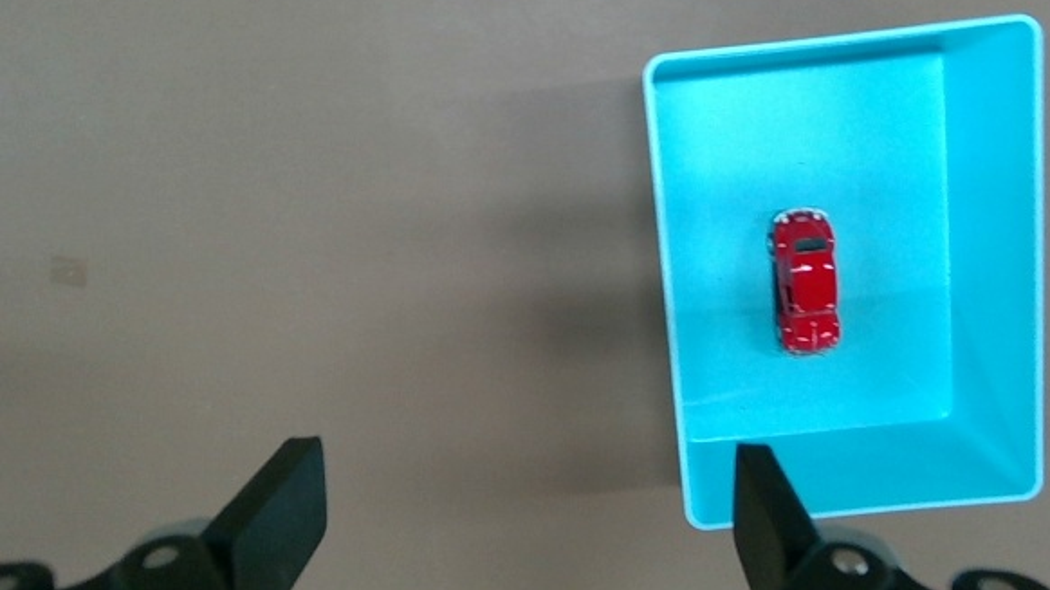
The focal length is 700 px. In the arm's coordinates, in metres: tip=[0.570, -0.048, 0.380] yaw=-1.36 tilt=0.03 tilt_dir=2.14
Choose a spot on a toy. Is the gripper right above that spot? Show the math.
Toy: at (807, 322)
Spot straight below the gripper: (578, 221)
Offset right in the picture ≈ 0.168 m
Offset up in the picture ≈ -0.073 m
Picture right, in the arm's axes = (cos(yaw), sin(yaw)) = (cos(-1.36), sin(-1.36)) = (0.209, -0.978)
Picture up, in the arm's axes = (-sin(yaw), cos(yaw)) = (0.978, 0.209)
Move = offset right × picture right + offset up × picture up = 0.168 × (0.209, -0.978) + (-0.073) × (0.978, 0.209) = (-0.036, -0.180) m
New position = tip + move = (0.570, -0.048) + (-0.036, -0.180) = (0.534, -0.228) m
Distance to move = √((-0.036)² + (-0.180)²) = 0.184 m
Lined up (within 0.02 m)? 0.184 ≥ 0.02, so no
